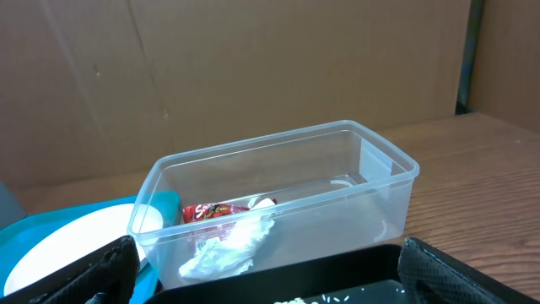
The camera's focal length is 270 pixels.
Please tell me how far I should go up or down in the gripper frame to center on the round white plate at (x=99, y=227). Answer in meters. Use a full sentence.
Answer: The up/down move of the end effector in its own frame that lines it up with the round white plate at (x=99, y=227) is 0.212 m down.
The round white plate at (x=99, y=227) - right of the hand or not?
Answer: No
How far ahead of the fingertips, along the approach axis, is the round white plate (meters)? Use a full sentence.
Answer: Along the tool axis, the round white plate sits beyond the tool tip by 0.260 m.
